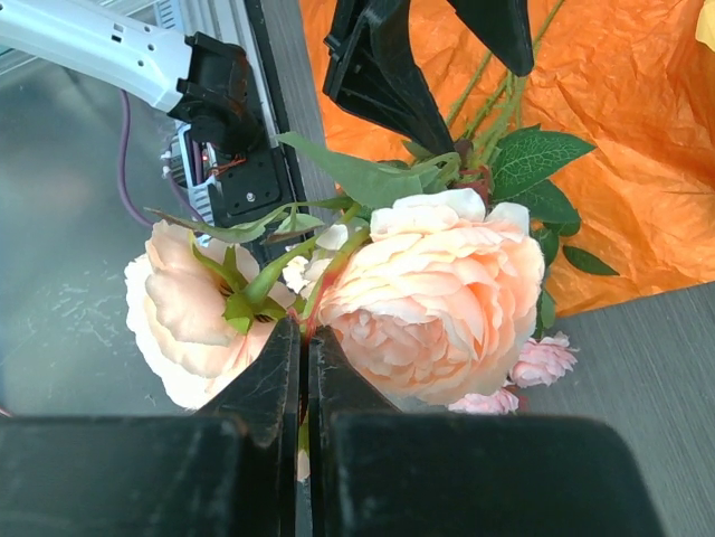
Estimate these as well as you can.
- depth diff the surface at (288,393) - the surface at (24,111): -0.589 m
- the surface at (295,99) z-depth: 0.593 m
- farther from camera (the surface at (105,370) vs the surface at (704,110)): the surface at (105,370)
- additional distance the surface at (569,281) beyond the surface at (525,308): 0.361 m
